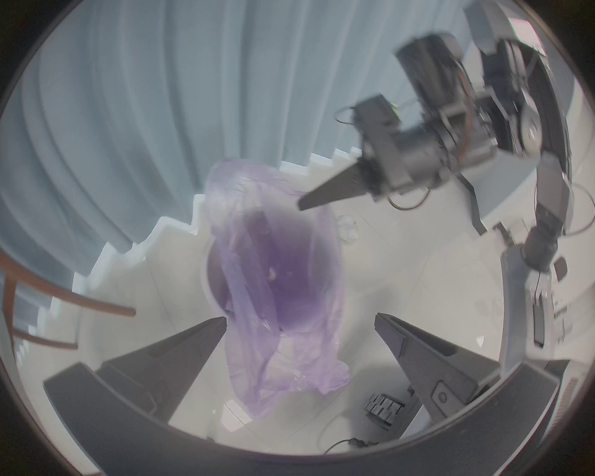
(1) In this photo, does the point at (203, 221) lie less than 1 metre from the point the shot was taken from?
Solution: Yep.
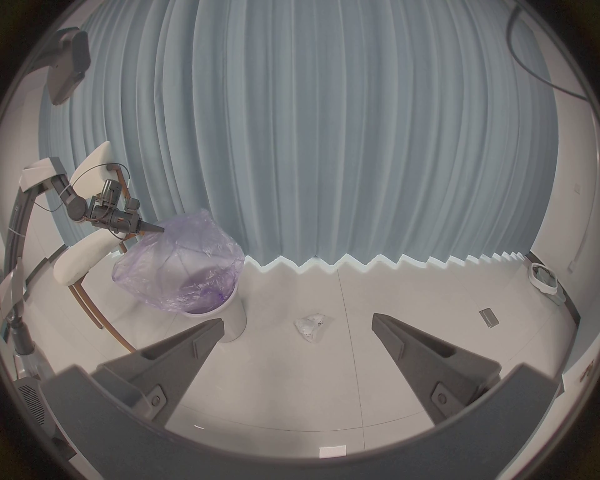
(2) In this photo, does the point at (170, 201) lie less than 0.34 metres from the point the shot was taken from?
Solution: Nope.
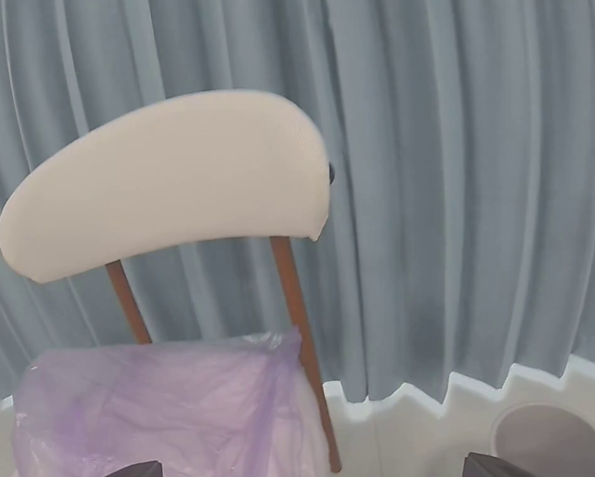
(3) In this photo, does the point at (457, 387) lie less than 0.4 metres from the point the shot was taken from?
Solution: Nope.
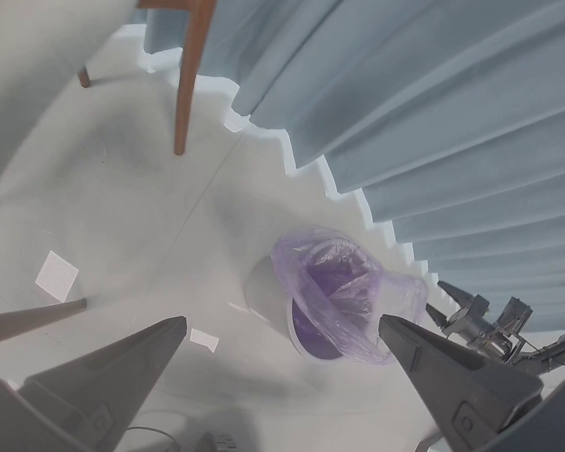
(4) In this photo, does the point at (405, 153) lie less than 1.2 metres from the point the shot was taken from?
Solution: Yep.
